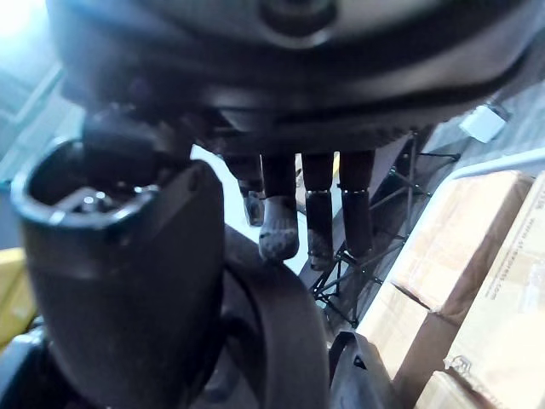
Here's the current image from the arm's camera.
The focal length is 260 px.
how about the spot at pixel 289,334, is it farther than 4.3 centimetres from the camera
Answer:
Yes
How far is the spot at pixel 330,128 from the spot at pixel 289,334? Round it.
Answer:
8 centimetres
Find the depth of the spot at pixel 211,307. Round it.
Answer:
8 centimetres
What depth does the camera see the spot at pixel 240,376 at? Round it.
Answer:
9 centimetres
